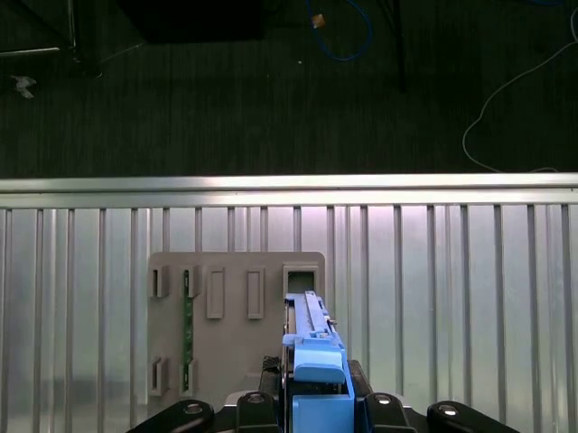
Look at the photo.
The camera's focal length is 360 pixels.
So is the point at [265, 323] further from the camera than 6.9in, would you say? Reply YES or NO. Answer: YES
So is the point at [313, 106] further from the camera than 30in, would you say? Reply YES or NO. Answer: YES
So is the point at [267, 237] further from the camera than 32in, would you say? Reply YES or NO. Answer: NO
So is the point at [160, 127] further from the camera than 28in, would you say? Reply YES or NO. Answer: YES
